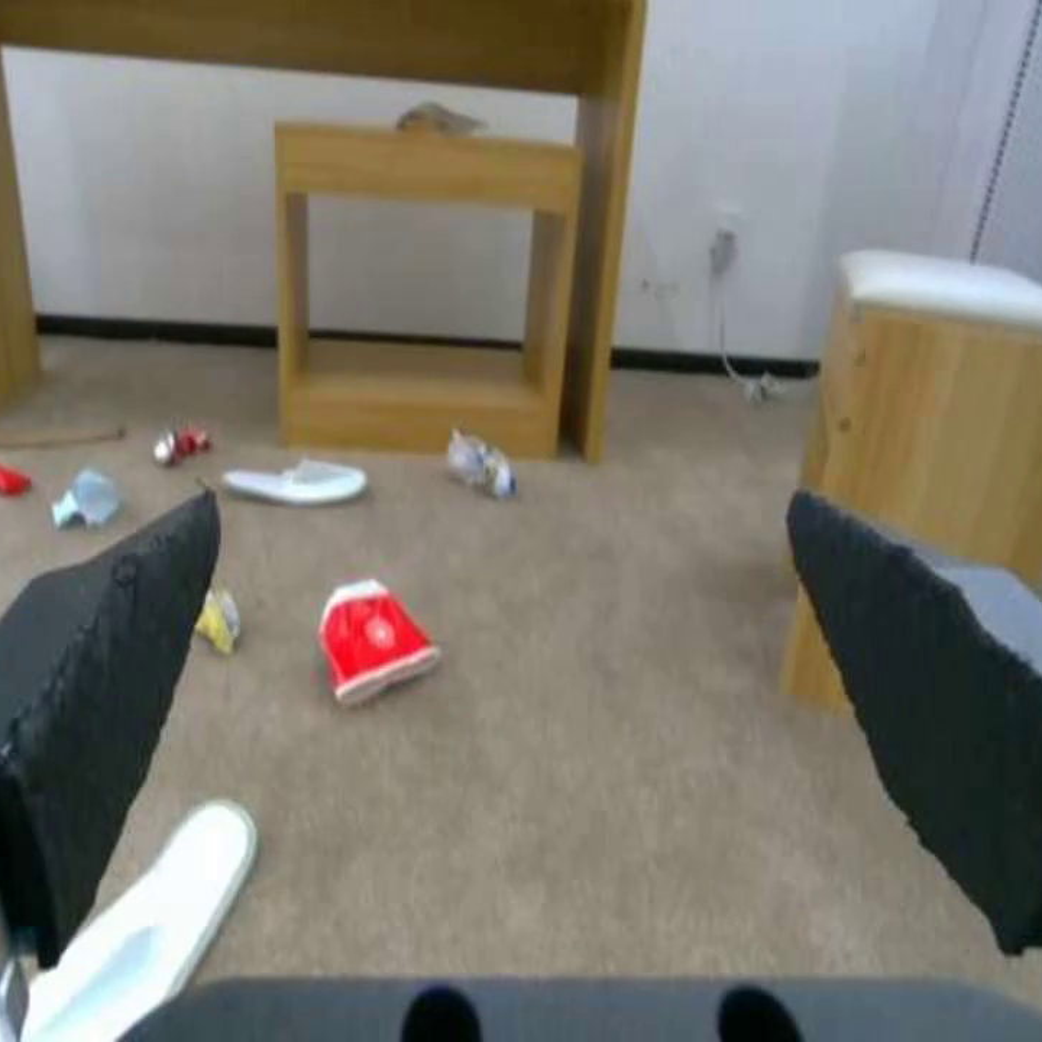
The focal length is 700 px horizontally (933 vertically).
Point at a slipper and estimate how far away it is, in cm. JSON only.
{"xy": [316, 482], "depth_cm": 127.4}
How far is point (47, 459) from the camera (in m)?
1.335
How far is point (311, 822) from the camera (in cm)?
71.9
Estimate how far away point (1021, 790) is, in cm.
7.9
